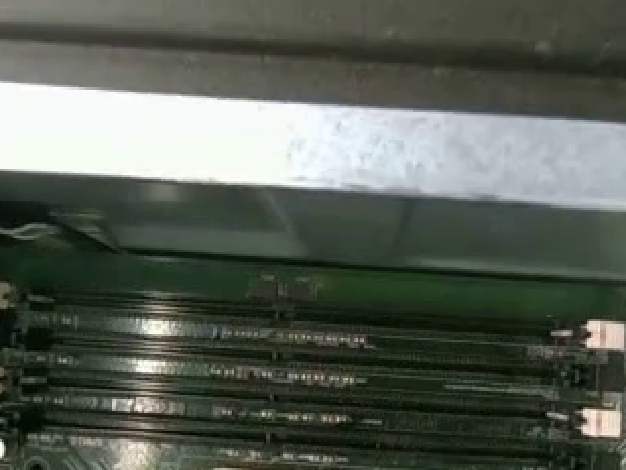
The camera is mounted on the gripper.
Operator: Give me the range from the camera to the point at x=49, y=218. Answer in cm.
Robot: 18.7
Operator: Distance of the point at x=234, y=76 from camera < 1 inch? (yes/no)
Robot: No.
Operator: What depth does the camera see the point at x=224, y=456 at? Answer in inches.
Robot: 8.0
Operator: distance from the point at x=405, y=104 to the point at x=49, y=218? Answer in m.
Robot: 0.143
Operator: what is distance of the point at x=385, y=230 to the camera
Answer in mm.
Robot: 161
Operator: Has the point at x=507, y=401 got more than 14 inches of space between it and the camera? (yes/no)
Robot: No.
